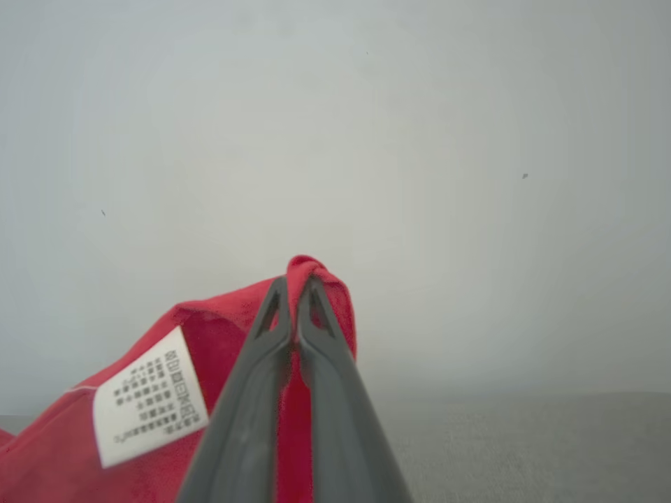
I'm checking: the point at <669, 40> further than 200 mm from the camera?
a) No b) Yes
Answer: b)
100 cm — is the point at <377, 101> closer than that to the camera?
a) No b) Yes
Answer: b)
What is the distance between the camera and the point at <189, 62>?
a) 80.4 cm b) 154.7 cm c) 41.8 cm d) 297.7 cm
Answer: c)
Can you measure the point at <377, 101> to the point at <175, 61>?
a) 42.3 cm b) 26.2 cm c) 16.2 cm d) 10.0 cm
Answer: b)
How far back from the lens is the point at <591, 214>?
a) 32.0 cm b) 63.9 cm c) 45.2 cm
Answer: c)
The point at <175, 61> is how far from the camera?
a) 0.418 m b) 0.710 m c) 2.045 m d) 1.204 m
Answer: a)
